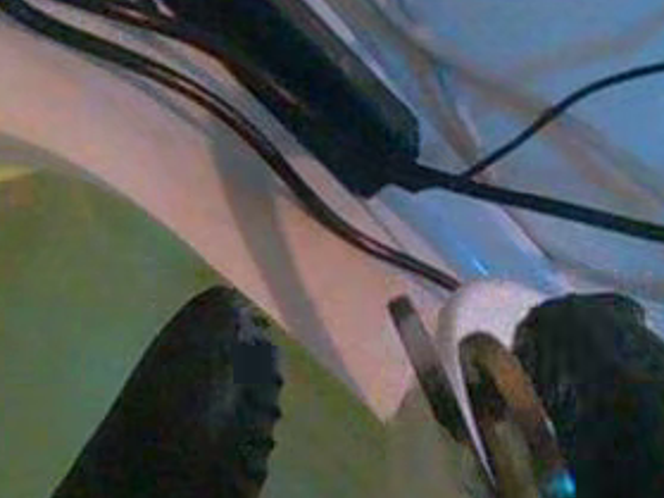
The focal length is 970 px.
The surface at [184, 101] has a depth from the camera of 0.329 m.
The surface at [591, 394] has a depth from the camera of 0.085 m.
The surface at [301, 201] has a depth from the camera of 0.353 m.
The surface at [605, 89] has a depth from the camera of 0.411 m.
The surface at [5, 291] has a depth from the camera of 0.167 m.
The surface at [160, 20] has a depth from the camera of 0.327 m.
